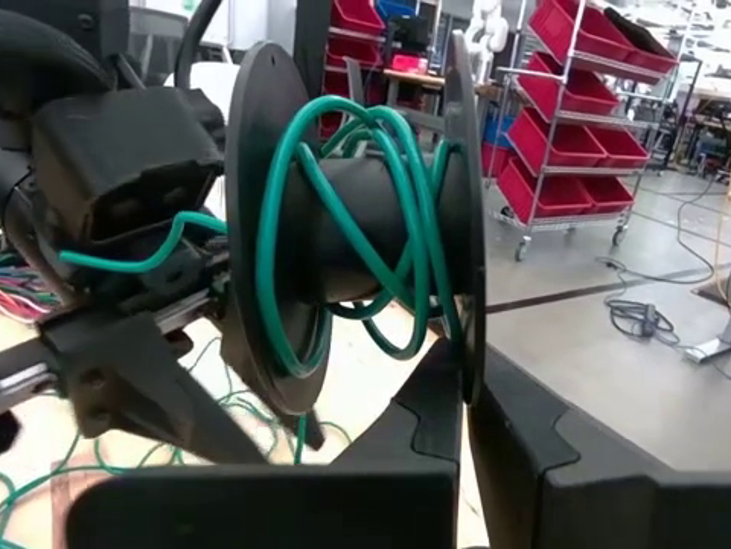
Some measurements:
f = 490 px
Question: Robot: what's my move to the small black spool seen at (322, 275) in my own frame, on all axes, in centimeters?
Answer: Left: 3.3cm, up: 1.5cm and forward: 1.4cm.

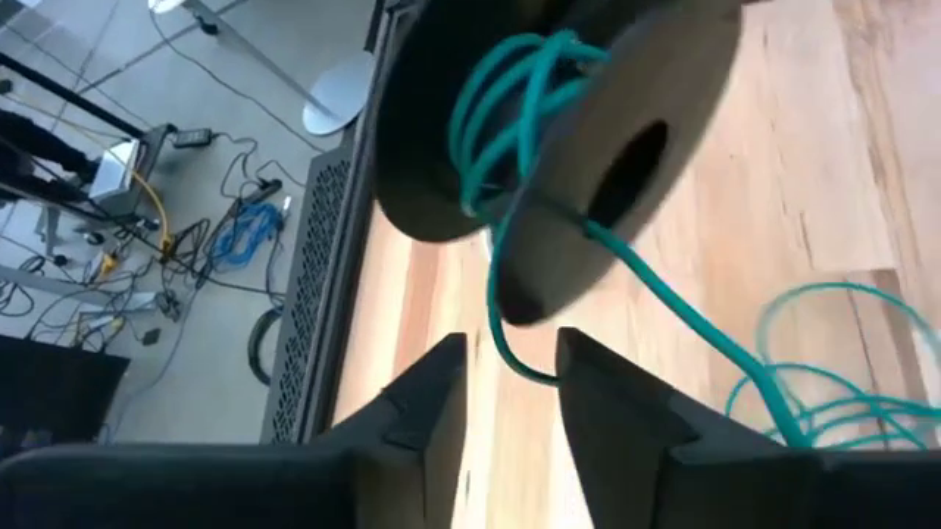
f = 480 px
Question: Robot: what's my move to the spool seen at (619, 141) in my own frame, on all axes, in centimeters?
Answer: Right: 1.4cm, up: 4.8cm and back: 1.5cm.

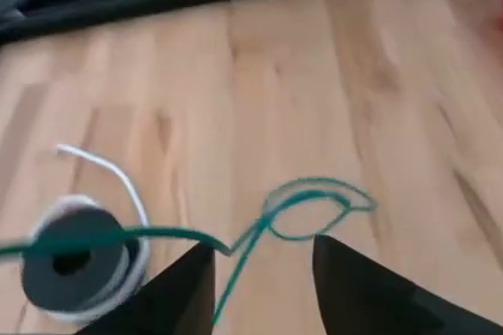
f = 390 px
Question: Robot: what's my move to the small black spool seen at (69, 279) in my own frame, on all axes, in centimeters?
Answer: Left: 10.7cm, down: 7.1cm and forward: 9.8cm.

